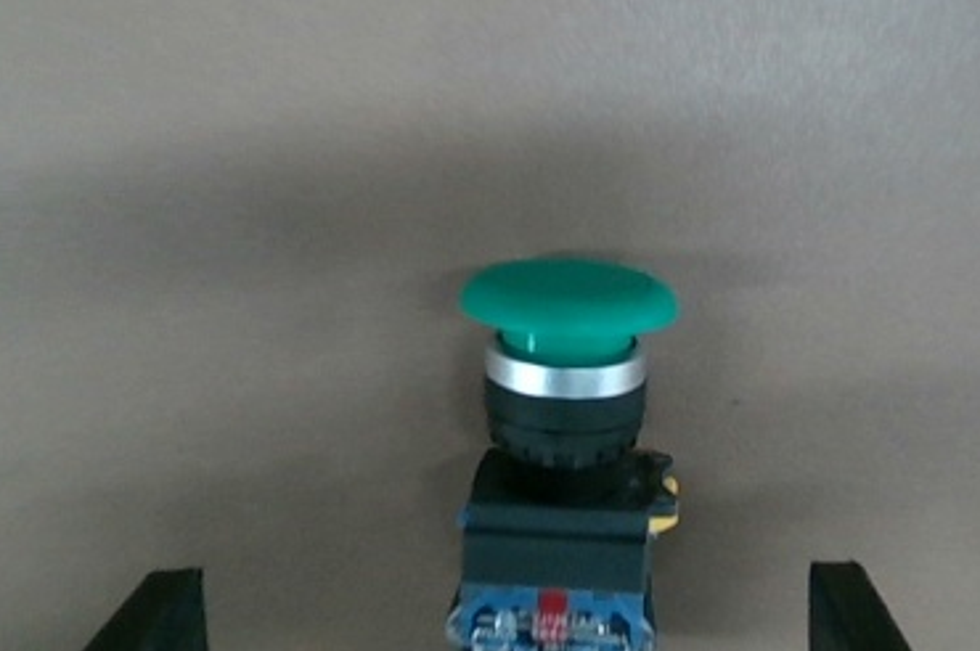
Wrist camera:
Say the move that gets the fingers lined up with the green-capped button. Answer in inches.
right 0.3 inches and up 1.6 inches

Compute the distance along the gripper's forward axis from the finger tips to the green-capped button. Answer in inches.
0.6 inches

